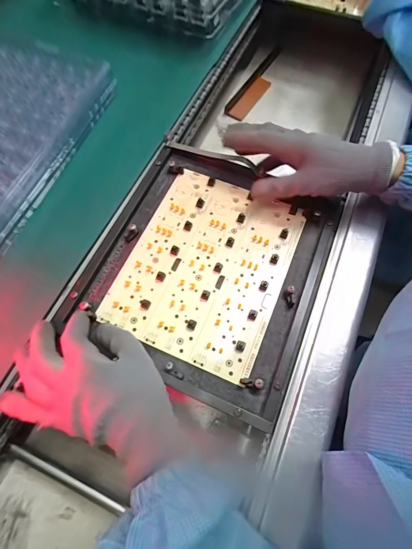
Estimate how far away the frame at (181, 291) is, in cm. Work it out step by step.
Edges: (70, 287), (288, 385)
True size ≈ 26.4 cm
Size in the image = √((288 - 70)² + (385 - 287)²) = 239 px
Focal length ≈ 300 px
Depth = focal length × true size / size in the image = 300 × 26.4 / 239 = 33.1 cm
